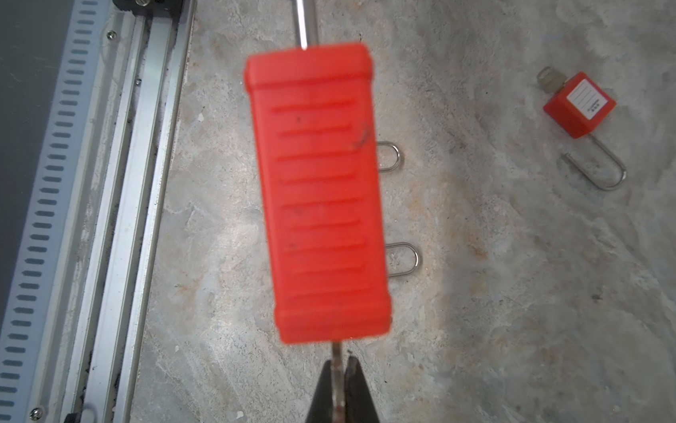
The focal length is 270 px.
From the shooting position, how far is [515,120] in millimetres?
288

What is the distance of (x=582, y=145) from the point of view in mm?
283

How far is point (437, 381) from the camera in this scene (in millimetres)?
247

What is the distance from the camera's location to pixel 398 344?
25.2 cm

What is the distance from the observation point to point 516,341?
0.25 metres

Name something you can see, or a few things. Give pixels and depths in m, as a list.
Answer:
- key (336, 351): 0.083 m

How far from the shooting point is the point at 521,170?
279mm

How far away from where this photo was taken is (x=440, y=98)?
11.47 inches

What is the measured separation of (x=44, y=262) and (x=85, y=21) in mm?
246

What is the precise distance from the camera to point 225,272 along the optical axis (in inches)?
10.34

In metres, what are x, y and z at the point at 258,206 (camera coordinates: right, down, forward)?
(-0.081, -0.003, 0.273)

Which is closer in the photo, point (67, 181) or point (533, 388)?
point (533, 388)

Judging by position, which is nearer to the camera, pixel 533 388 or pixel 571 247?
pixel 533 388

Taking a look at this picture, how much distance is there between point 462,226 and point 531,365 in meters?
0.14

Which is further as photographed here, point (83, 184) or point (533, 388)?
point (83, 184)

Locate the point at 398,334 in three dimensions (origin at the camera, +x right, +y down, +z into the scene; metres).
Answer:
(0.058, 0.110, 0.253)

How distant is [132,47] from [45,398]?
0.34 metres

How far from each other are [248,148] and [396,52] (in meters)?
0.19
